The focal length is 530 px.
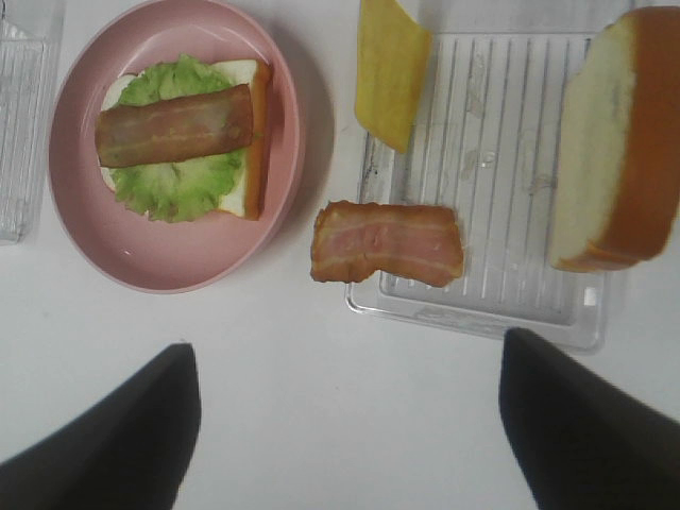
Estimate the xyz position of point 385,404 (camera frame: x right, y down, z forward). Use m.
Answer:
(0.028, 0.106, 0.336)

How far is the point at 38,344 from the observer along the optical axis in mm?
427

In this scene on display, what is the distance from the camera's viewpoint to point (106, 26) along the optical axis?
1.266 ft

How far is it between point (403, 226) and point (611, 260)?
0.14 m

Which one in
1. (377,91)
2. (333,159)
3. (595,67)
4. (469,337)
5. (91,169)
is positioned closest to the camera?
(595,67)

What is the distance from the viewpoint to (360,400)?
1.119 feet

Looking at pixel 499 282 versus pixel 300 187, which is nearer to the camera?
pixel 499 282

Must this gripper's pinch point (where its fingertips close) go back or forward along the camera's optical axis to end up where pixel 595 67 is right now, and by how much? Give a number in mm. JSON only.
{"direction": "forward", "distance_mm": 109}

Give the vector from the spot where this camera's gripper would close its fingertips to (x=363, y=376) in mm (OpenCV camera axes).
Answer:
(15, 59, 221)

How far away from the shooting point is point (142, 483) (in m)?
0.09

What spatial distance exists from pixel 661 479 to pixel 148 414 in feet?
0.25

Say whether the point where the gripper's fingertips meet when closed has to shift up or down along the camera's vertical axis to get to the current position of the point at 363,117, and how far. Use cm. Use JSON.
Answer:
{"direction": "up", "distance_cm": 9.4}

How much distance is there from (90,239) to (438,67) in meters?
0.27

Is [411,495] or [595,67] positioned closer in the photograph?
[595,67]

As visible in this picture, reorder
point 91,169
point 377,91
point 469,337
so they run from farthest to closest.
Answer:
point 91,169, point 469,337, point 377,91

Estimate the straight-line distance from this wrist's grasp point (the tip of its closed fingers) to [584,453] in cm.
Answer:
5.3

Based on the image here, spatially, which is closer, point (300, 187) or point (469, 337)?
point (469, 337)

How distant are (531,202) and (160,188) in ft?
0.80

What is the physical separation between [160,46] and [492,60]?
23.6 centimetres

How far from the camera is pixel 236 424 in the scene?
36.8 centimetres

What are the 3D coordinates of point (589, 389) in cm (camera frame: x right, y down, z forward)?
(4.2, 2.6, 9.0)

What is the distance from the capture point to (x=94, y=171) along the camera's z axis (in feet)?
1.33

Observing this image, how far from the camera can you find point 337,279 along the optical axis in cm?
27.7

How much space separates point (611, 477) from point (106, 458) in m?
0.07

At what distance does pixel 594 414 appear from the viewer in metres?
0.08

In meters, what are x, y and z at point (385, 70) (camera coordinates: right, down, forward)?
(0.025, -0.093, 0.299)

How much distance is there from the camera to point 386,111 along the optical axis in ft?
1.01
